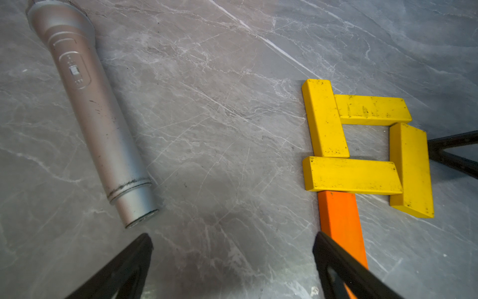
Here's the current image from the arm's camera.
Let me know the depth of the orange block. Roughly 14.4 centimeters
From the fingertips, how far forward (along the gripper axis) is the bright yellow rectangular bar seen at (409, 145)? Roughly 9.8 centimeters
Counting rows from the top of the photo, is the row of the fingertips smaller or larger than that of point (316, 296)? Smaller
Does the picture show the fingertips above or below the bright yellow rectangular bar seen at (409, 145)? Below
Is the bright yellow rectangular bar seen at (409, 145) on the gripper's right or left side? Right
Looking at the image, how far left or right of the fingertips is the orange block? Right by 9.2 centimeters
